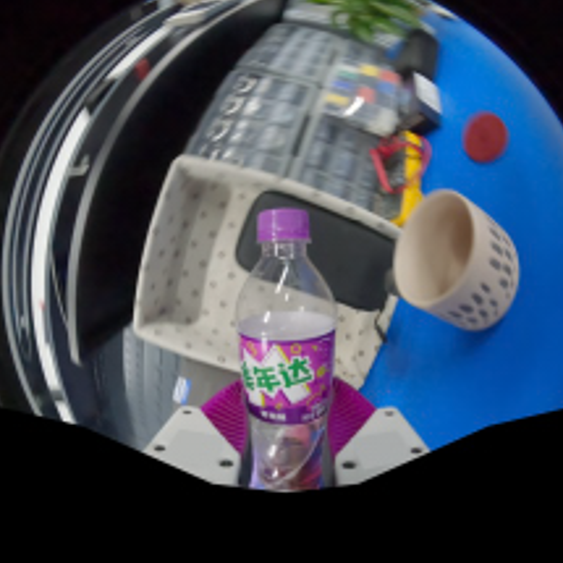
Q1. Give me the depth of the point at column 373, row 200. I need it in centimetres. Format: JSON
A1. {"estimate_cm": 36.8}

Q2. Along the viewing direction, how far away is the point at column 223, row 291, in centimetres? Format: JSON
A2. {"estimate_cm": 34.8}

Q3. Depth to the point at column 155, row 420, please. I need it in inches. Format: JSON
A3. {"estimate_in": 22.7}

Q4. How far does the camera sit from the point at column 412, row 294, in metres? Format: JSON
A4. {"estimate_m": 0.161}

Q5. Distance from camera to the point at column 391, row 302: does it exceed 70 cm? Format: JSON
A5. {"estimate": false}

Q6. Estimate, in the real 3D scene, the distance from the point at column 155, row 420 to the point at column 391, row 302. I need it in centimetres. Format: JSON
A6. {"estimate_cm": 78.3}

